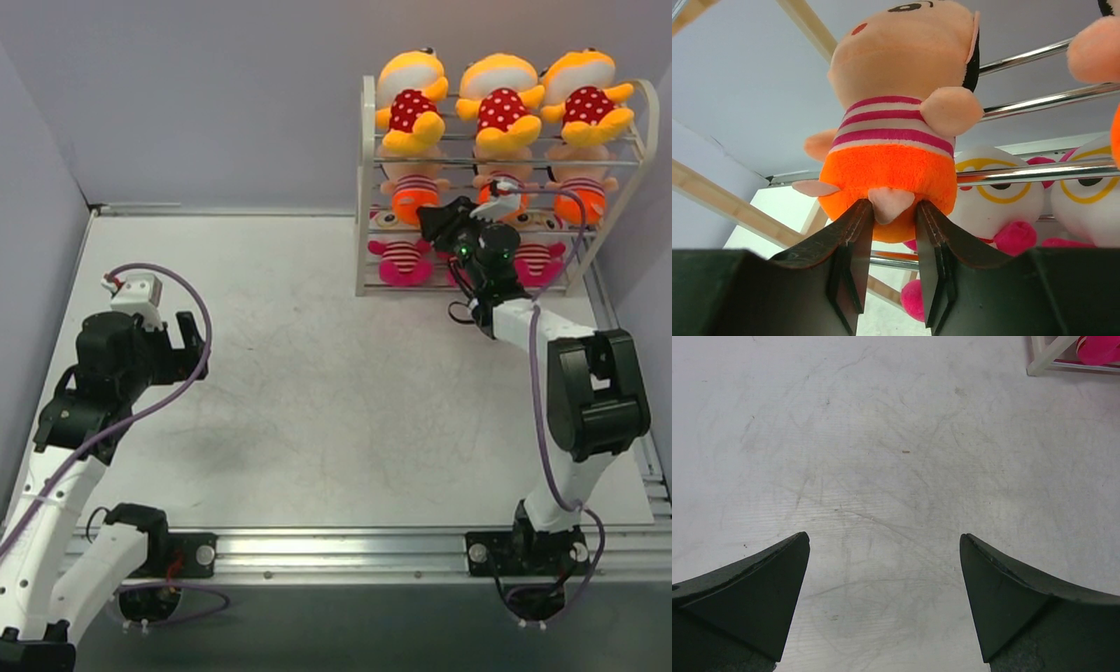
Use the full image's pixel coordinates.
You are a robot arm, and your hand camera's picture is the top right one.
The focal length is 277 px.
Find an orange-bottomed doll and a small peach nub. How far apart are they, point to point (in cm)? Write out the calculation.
Orange-bottomed doll: at (896, 119), depth ≈ 14.4 cm
Small peach nub: at (891, 200), depth ≈ 12.8 cm
Difference in the image plane ≈ 4.0 cm
Depth difference = 14.4 - 12.8 = 1.6 cm
Straight-line distance = √(difference in the image plane² + depth difference²) = √(4.0² + 1.6²) = 4.3 cm
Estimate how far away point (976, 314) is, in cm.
4.8
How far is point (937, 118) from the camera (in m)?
0.14
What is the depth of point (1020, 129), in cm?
41.5
